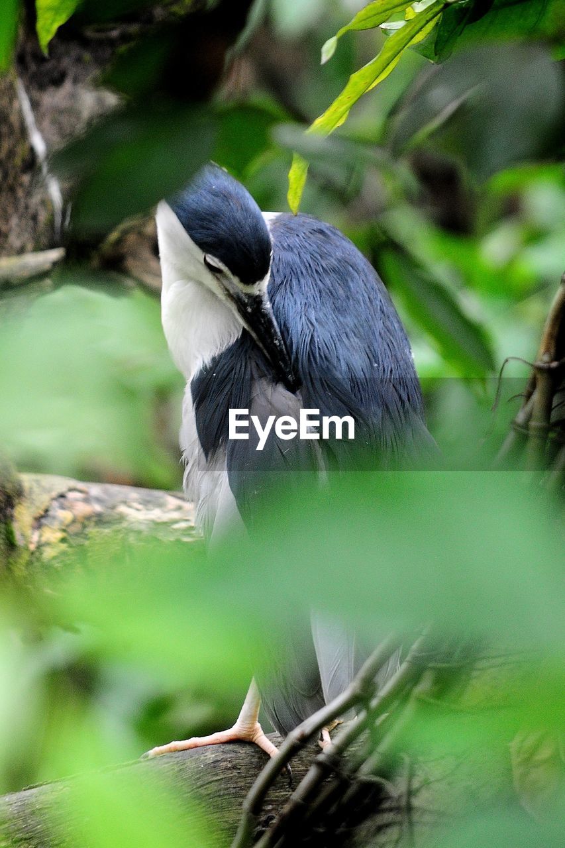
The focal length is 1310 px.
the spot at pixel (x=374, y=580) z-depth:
45.9 cm
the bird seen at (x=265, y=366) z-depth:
98.7 cm
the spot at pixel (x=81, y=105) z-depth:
140.7 cm
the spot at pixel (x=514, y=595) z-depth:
45.7 cm
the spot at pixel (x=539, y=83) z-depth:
64.2 cm
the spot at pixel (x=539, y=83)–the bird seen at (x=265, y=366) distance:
39.3 cm
